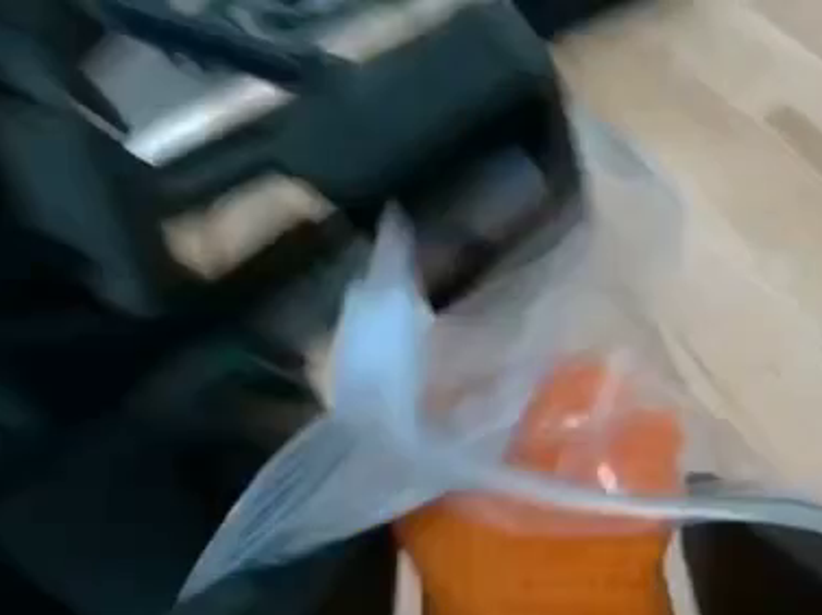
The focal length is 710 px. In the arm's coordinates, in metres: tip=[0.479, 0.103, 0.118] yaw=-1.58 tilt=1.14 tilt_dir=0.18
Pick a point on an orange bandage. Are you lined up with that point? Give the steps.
Orange bandage: pixel (537, 600)
Spot straight below the gripper: (550, 512)
Gap right in the image ≈ 0.000 m
Gap up in the image ≈ -0.019 m
Image right, in the arm's axes = (cos(yaw), sin(yaw)) = (cos(-1.58), sin(-1.58)) = (-0.009, -1.000)
Image up, in the arm's axes = (-sin(yaw), cos(yaw)) = (1.000, -0.009)
Move = gap right × image right + gap up × image up = 0.000 × (-0.009, -1.000) + (-0.019) × (1.000, -0.009) = (-0.019, 0.000) m
Target = tip + move = (0.479, 0.103) + (-0.019, 0.000) = (0.460, 0.103) m
Distance to move = √((-0.019)² + 0.000²) = 0.019 m
Lined up (within 0.02 m)? 0.019 < 0.02, so yes
